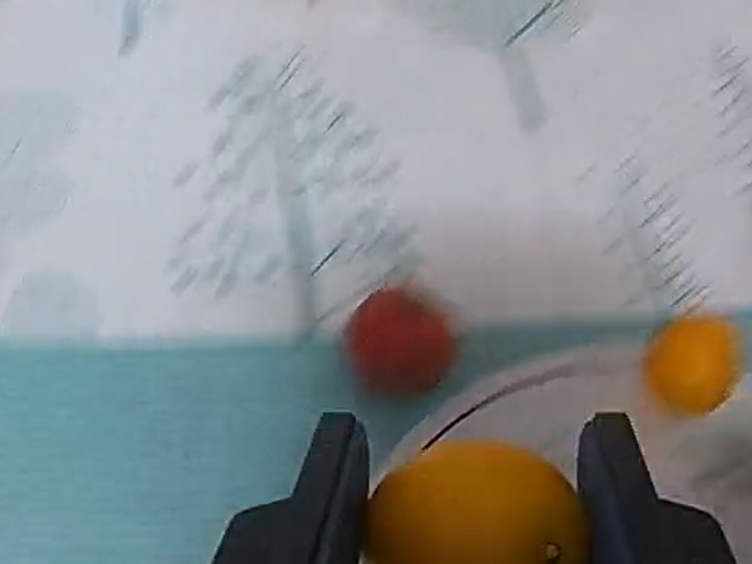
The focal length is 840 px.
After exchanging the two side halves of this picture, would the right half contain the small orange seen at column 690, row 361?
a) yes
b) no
b)
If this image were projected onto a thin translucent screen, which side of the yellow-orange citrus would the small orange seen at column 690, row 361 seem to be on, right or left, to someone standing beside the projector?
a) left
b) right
b)
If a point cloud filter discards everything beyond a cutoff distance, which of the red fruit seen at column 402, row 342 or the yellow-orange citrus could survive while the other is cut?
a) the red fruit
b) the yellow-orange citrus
b)
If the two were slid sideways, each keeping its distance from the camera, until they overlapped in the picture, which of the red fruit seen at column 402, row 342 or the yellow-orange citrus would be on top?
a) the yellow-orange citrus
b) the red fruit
a)
